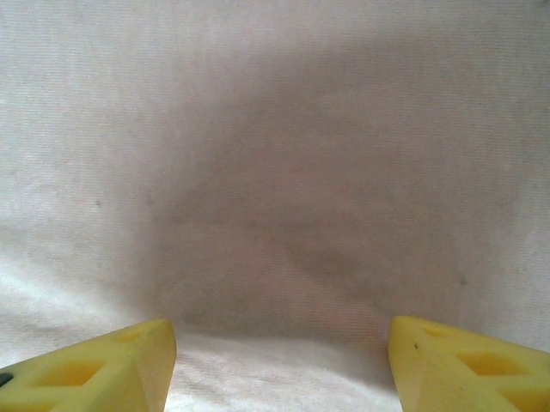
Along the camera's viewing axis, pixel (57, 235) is 4.1 inches out.
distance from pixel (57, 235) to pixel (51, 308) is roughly 0.9 inches
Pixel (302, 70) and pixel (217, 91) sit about 1.0 inches from each other.
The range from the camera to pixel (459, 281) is 3.9 inches.
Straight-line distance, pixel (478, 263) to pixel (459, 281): 0.3 inches.
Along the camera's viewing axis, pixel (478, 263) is 3.8 inches out.
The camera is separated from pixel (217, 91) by 3.7 inches.
